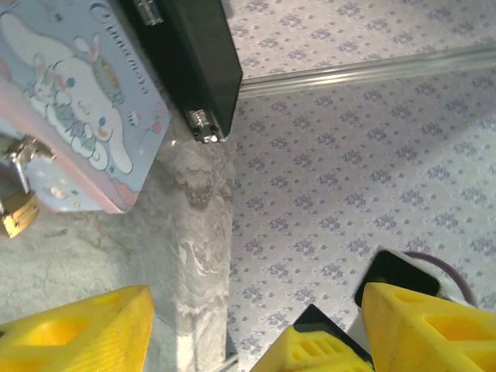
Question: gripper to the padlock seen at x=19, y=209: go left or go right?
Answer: Left

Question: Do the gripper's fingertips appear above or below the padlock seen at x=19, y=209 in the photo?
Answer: Below

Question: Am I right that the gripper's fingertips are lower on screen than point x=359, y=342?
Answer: No

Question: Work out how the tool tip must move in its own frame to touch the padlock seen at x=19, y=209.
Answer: 16.9 cm left, 3.6 cm down and 11.7 cm forward

